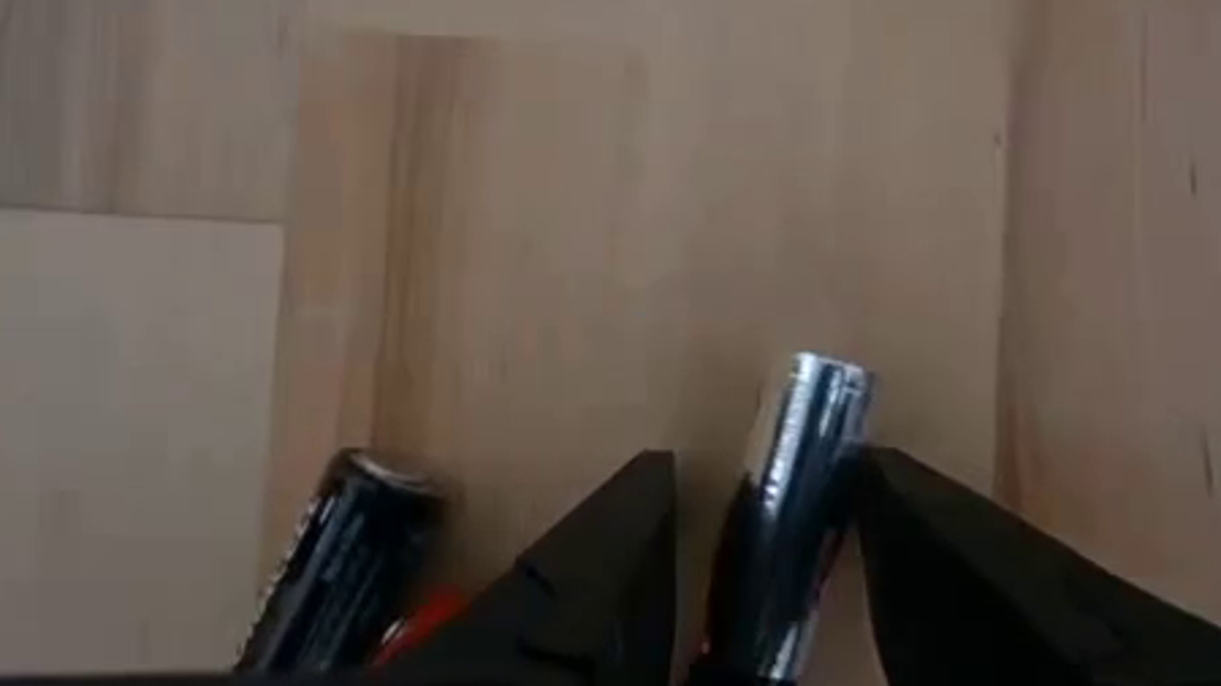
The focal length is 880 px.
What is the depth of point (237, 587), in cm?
11.1
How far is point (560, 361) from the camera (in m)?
0.112
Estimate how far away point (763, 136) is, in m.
0.113
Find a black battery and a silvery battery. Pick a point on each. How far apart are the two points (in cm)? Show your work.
Black battery: at (337, 559), depth ≈ 10.1 cm
Silvery battery: at (777, 551), depth ≈ 10.0 cm
Gap across the image ≈ 5.0 cm
Depth gap = 10.1 - 10.0 = 0.1 cm
Straight-line distance = √(gap across the image² + depth gap²) = √(5.0² + 0.1²) = 5.0 cm
